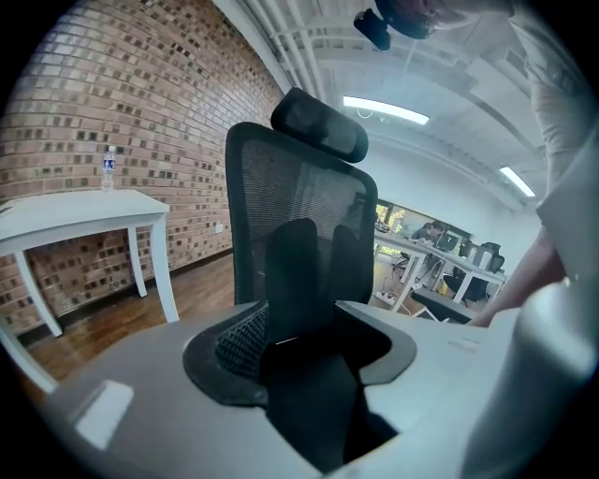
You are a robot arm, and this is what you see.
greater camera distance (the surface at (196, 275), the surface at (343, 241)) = surface at (196, 275)
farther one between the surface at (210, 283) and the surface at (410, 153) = surface at (410, 153)
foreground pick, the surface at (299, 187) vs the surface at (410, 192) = surface at (299, 187)
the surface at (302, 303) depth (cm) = 32.7
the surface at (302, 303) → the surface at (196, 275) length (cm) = 129.1
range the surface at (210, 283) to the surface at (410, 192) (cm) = 392.6
